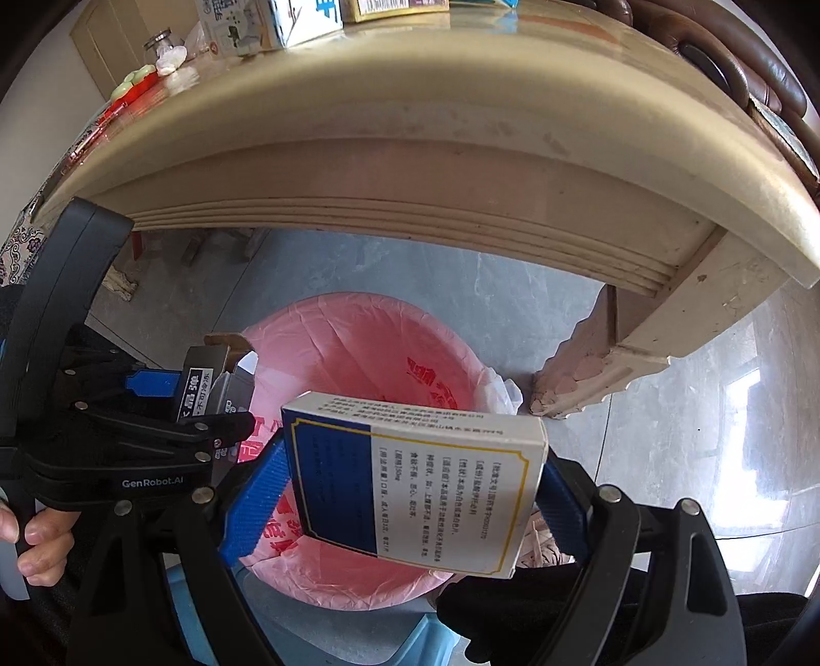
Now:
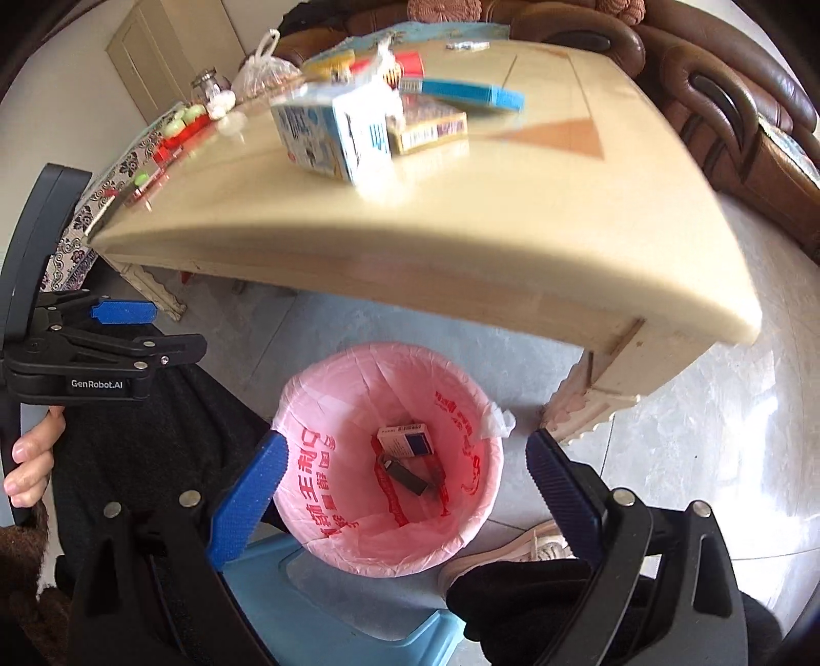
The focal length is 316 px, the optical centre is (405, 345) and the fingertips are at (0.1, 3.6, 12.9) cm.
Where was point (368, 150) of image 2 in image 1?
[310, 12]
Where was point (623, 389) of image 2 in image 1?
[656, 347]
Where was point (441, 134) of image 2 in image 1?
[414, 5]
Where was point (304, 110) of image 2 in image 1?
out of view
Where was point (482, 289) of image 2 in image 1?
[478, 182]
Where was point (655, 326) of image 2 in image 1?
[729, 251]
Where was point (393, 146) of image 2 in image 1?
[346, 11]
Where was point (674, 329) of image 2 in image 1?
[754, 254]
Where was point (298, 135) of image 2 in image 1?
[221, 12]
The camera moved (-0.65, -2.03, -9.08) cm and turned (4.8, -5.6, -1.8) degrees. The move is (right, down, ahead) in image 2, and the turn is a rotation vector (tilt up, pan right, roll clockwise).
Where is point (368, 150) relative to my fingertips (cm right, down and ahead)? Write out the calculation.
Match in image 1: (310, 12)
Lens distortion: too large to triangulate
Estimated depth ≈ 18.6 cm
Right of the camera ≈ -2.6 cm
Down from the camera ≈ -13.4 cm
Offset = (right, down, depth) - fingertips = (-2.6, -13.4, 18.6) - (0.1, 3.6, 12.9) = (-2.7, -17.0, 5.7) cm
Between the fingers? no
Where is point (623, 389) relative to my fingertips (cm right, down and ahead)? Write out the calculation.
Match in image 1: (656, 347)
Lens distortion: too large to triangulate
Estimated depth ≈ 24.7 cm
Right of the camera ≈ 20.8 cm
Down from the camera ≈ 4.2 cm
Offset = (right, down, depth) - fingertips = (20.8, 4.2, 24.7) - (0.1, 3.6, 12.9) = (20.7, 0.6, 11.8) cm
Between the fingers? no
